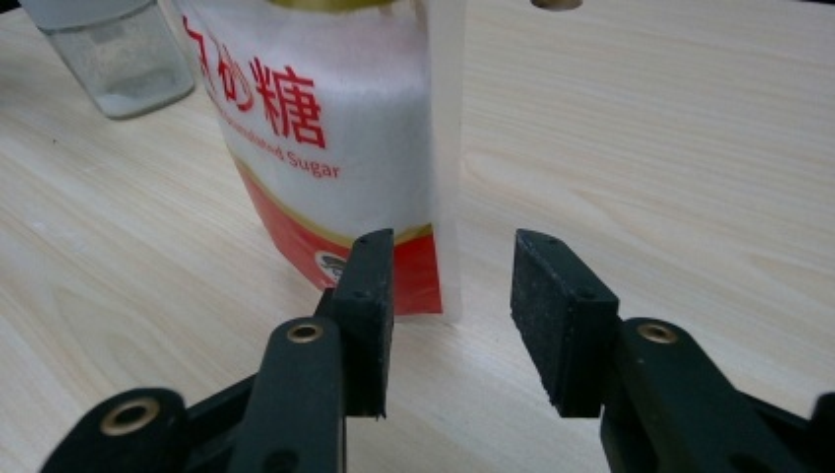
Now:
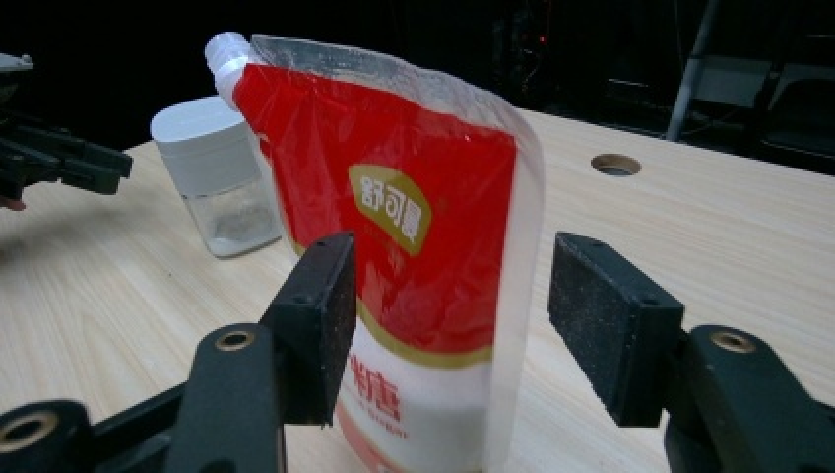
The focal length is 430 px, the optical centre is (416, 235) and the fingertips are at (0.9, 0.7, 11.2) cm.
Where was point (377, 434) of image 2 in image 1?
[302, 193]
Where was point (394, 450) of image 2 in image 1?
[327, 211]
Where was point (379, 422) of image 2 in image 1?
[301, 168]
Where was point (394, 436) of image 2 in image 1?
[324, 181]
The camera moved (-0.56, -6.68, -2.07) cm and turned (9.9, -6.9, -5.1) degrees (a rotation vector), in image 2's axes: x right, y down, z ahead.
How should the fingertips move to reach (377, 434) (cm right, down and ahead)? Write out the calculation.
In image 1: (302, 193)
Lens distortion: small
Without the rotation = (302, 193) rotated by (-9.9, 6.9, 5.1) degrees = (357, 260)
Shift in y = 260 − 434 = -174 px
Pixels from centre = 260 − 235 = 25 px
Depth = (focal length × move down − pixels from centre × move ahead) ÷ shift = (430 × (-6.68) − 25 × (-2.07)) ÷ (-174) = (-2872.4 − (-51.75)) ÷ (-174) = -2820.65 ÷ (-174) = 16.2 cm
Right of the camera = (x − centre x) × depth ÷ focal length = (377 − 416) × 16.2 ÷ 430 = -1.5 cm
Down from the camera = (y − centre y) × depth ÷ focal length = (434 − 235) × 16.2 ÷ 430 = 7.5 cm
Offset = (right, down, depth) − fingertips = (-1.5, 7.5, 16.2) − (0.9, 0.7, 11.2) = (-2.4, 6.8, 5.0) cm
If I closed now, would that point be between the fingertips? no
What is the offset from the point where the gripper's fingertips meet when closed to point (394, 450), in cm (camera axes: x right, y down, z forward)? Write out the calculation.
In image 1: (327, 211)
Lens distortion: small
Without the rotation = (327, 211) rotated by (-9.9, 6.9, 5.1) degrees = (379, 280)
Shift in y = 280 − 450 = -170 px
Pixels from centre = 280 − 235 = 45 px
Depth = (focal length × move down − pixels from centre × move ahead) ÷ shift = (430 × (-6.68) − 45 × (-2.07)) ÷ (-170) = (-2872.4 − (-93.15)) ÷ (-170) = -2779.25 ÷ (-170) = 16.3 cm
Right of the camera = (x − centre x) × depth ÷ focal length = (394 − 416) × 16.3 ÷ 430 = -0.8 cm
Down from the camera = (y − centre y) × depth ÷ focal length = (450 − 235) × 16.3 ÷ 430 = 8.2 cm
Offset = (right, down, depth) − fingertips = (-0.8, 8.2, 16.3) − (0.9, 0.7, 11.2) = (-1.7, 7.5, 5.1) cm
If I closed now, would that point be between the fingertips? no
